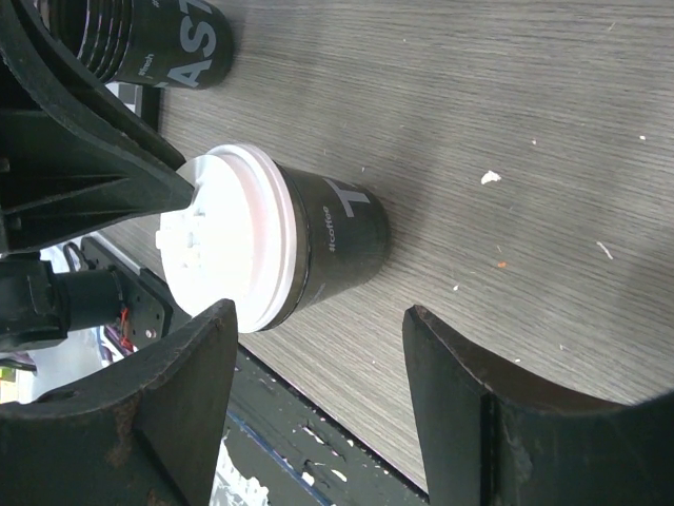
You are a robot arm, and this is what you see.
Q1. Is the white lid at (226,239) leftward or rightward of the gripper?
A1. left

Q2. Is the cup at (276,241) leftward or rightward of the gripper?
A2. left

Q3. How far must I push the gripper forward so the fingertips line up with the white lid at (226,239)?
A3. roughly 2.1 in

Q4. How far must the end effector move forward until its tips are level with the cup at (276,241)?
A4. roughly 1.8 in

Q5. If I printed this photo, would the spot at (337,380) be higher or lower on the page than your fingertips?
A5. lower

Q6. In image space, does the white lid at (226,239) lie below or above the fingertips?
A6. above

